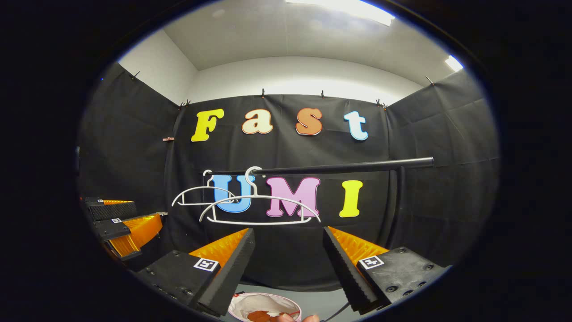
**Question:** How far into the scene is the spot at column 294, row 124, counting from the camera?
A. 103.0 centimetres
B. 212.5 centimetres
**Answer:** A

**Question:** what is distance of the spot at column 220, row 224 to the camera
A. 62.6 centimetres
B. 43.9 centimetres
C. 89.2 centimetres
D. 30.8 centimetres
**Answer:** C

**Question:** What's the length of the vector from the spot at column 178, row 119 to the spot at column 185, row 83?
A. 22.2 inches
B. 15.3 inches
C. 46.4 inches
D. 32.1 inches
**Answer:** D

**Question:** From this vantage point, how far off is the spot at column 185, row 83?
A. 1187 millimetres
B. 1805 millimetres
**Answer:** A

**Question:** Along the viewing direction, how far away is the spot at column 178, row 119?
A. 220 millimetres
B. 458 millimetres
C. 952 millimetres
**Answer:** C

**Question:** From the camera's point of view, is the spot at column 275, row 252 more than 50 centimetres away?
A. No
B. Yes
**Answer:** B

